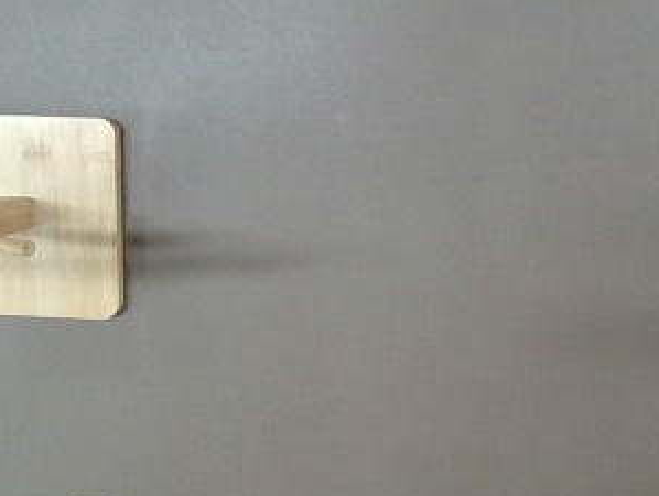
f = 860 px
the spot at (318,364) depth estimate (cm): 68.7
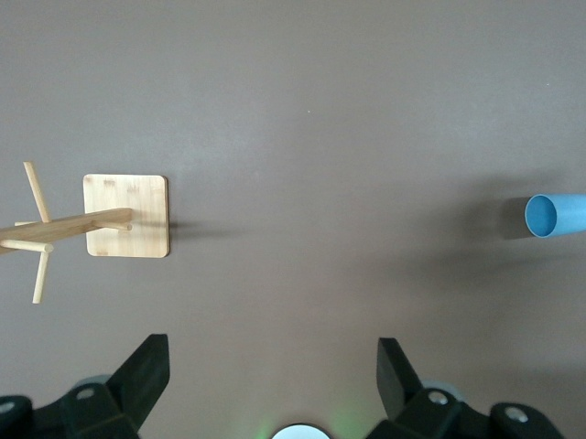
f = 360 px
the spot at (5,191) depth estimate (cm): 68.4
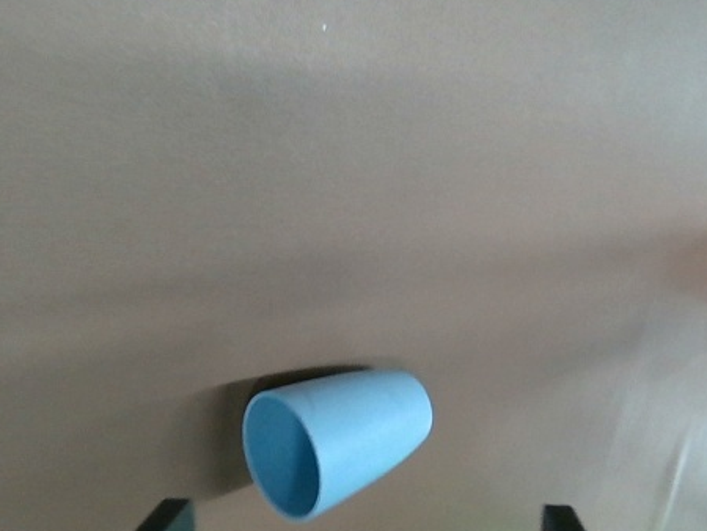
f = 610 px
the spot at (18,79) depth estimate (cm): 25.3
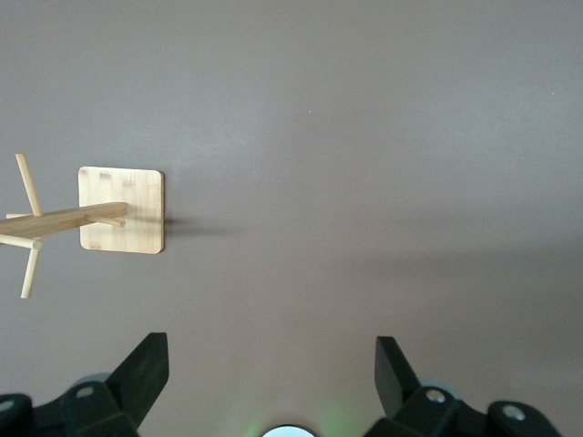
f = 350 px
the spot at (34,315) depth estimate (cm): 70.7
